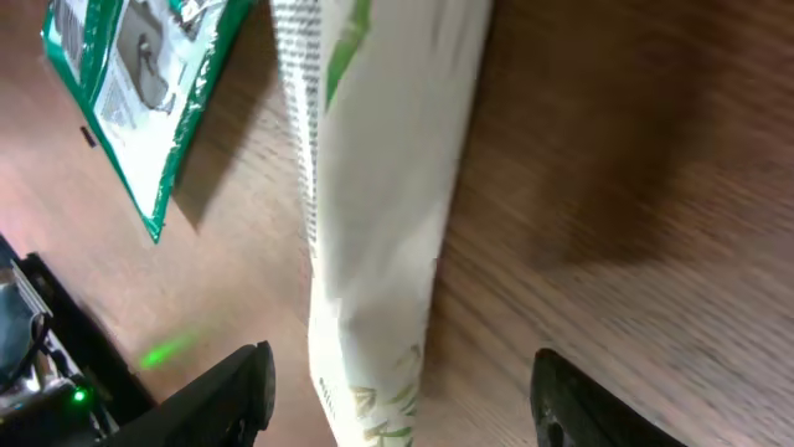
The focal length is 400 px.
Identify whether the thin green packet at (137, 51) is left or right of the gripper in the image. Answer in a sentence. Answer: Horizontally, the thin green packet at (137, 51) is offset from the gripper to the left.
Give the along-axis distance from the fingertip plane to the thin green packet at (137, 51). Round it. Answer in a sentence. Answer: For the fingertips to be even with the thin green packet at (137, 51), the arm must advance 5 in.
Move the end effector until it points at the package at (379, 56) — how far in each direction, sideways and vertical? Round it. Answer in a sentence. Answer: Lining the jaws up with the package at (379, 56) requires a translation of 0 in left and 3 in up.
Checking: how far is the package at (379, 56) from my camera right now? Round it. Answer in a sentence. Answer: Looking through the camera, the package at (379, 56) is about 3 in away.
wrist view, how much up or down to line the jaws with the thin green packet at (137, 51)? Round it. Answer in a sentence. Answer: The TCP, moving up or down in the tool frame to center on the thin green packet at (137, 51), needs to go 3 in up.
